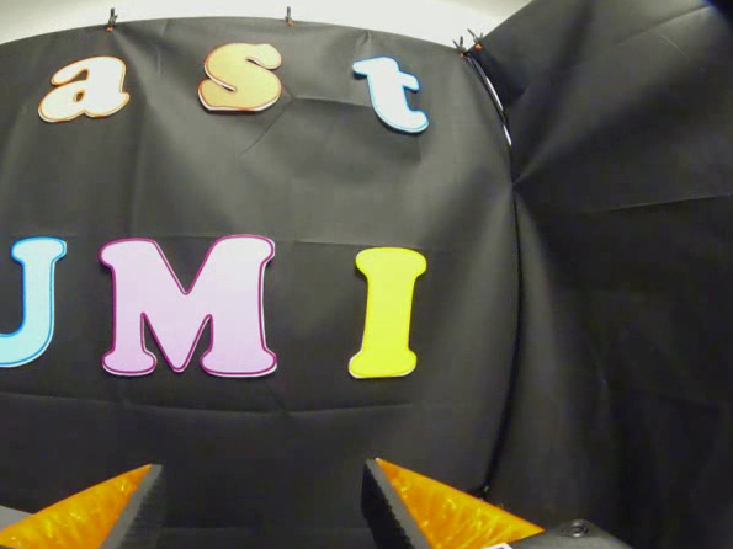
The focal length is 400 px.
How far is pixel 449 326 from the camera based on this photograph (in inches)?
36.10

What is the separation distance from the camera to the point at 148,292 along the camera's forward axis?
0.716m

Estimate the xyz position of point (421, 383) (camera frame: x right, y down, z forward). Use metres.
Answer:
(0.134, 0.275, 0.879)

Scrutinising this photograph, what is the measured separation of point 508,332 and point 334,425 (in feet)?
1.610

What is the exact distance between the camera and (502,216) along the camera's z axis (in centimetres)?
100.2

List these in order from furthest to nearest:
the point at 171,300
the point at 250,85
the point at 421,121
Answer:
the point at 421,121 > the point at 250,85 > the point at 171,300

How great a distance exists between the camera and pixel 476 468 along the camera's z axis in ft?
2.913

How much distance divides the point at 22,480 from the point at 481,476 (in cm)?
111.9

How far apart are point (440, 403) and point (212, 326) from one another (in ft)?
1.793

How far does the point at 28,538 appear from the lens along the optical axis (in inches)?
2.17

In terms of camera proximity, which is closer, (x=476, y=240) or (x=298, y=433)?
(x=298, y=433)

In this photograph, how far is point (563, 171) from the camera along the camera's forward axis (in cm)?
85.8

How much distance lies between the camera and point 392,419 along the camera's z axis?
33.19 inches

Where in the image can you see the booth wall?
(648, 256)

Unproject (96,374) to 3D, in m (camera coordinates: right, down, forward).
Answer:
(-0.531, 0.228, 0.653)

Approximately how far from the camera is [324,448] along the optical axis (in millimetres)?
783

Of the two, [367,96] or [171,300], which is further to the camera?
[367,96]

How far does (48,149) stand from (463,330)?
42.11 inches
